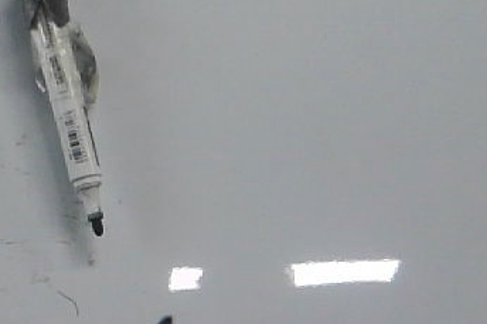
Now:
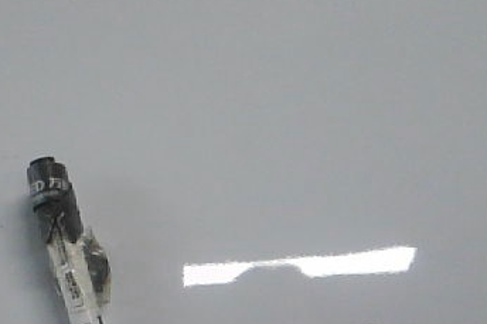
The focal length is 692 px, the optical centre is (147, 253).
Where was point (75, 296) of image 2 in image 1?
[60, 82]
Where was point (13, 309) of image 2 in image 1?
out of view
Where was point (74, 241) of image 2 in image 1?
[60, 25]
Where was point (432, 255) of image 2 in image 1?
[437, 68]
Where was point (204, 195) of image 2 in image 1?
[200, 1]
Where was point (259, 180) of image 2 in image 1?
out of view
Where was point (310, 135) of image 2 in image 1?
out of view
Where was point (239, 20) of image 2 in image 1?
out of view
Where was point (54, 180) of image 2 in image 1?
out of view
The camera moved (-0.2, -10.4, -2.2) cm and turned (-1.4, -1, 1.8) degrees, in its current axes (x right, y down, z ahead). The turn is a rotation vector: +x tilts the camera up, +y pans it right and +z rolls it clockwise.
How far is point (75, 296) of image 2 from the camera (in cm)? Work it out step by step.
Match in image 1: (60, 82)
Lens distortion: small
Corrected for the turn = (60, 82) rotated by (1.4, 1, -1.8) degrees = (66, 67)
Shift in y = 67 - 296 = -229 px
Pixels from centre = 67 - 253 = -186 px
Depth = (focal length * move down - pixels from centre * move ahead) / shift = (692 * (-10.4) - (-186) * (-2.2)) / (-229) = (-7196.8 - 409.2) / (-229) = -7606 / (-229) = 33.2 cm
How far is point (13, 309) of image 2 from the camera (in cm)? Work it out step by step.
Match in image 1: out of view, so can't triangulate
Depth by eye: about 35.9 cm
